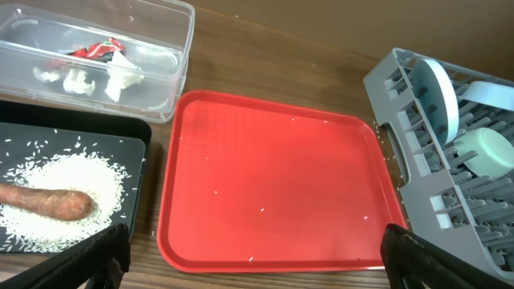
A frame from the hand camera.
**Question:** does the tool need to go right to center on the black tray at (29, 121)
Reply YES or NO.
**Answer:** NO

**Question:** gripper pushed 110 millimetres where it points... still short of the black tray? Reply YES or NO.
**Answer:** YES

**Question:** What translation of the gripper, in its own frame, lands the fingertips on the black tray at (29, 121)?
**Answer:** left: 317 millimetres, down: 56 millimetres and forward: 265 millimetres

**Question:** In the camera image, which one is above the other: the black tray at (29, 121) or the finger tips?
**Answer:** the black tray at (29, 121)

